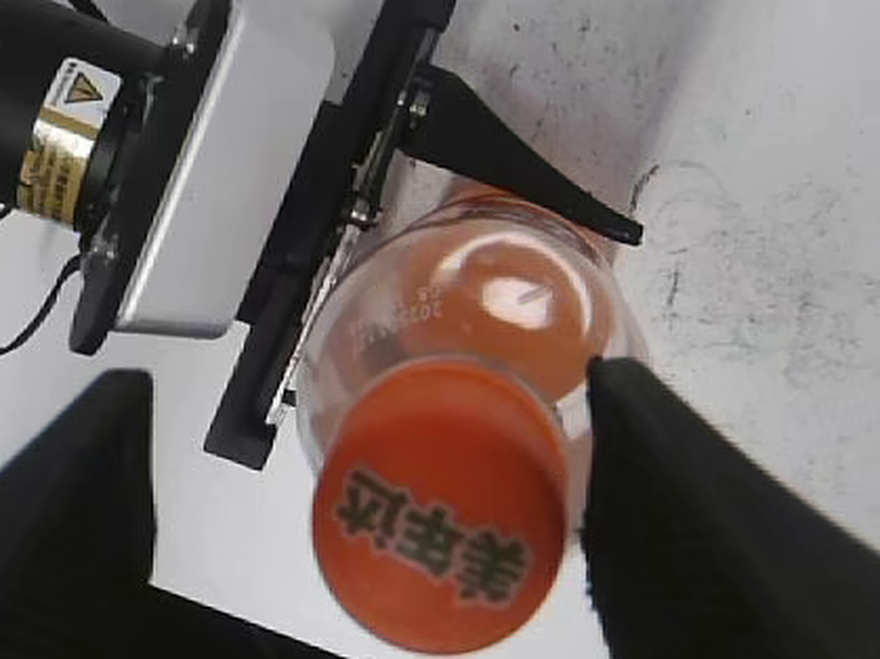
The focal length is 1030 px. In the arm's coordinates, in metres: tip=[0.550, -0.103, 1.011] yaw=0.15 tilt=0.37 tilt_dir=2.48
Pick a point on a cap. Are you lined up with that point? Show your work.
Cap: pixel (444, 504)
Spot straight below the gripper: (370, 445)
Gap right in the picture ≈ 0.010 m
Gap up in the picture ≈ -0.002 m
Picture right, in the arm's axes = (cos(yaw), sin(yaw)) = (cos(0.15), sin(0.15)) = (0.989, 0.149)
Picture up, in the arm's axes = (-sin(yaw), cos(yaw)) = (-0.149, 0.989)
Move = gap right × picture right + gap up × picture up = 0.010 × (0.989, 0.149) + (-0.002) × (-0.149, 0.989) = (0.010, 0.000) m
Goal = tip + move = (0.550, -0.103) + (0.010, 0.000) = (0.560, -0.103) m
Length of the move = √(0.010² + 0.000²) = 0.010 m
Lined up (within 0.02 m)? 0.010 < 0.02, so yes
